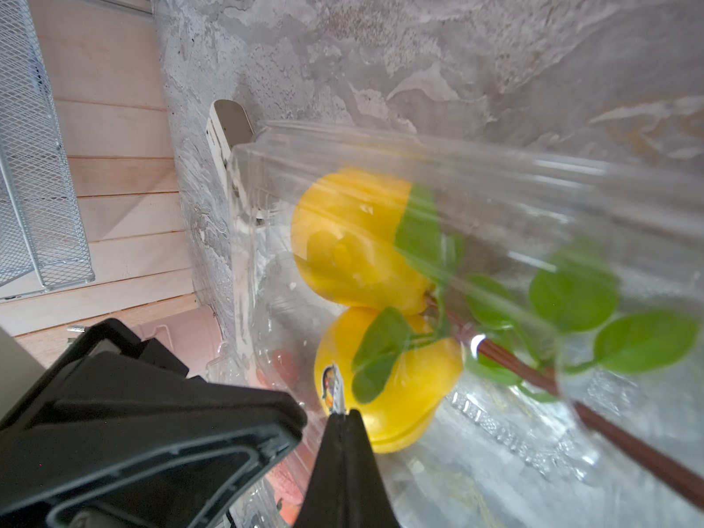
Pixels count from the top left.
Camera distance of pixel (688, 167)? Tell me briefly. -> The depth is 3.2 in.
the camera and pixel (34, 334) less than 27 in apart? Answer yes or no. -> Yes
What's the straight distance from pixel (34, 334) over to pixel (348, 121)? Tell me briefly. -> Best guess: 23.3 in.
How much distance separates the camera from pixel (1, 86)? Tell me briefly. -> 12.0 in or so.
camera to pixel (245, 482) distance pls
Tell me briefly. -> It's about 3.6 in away.
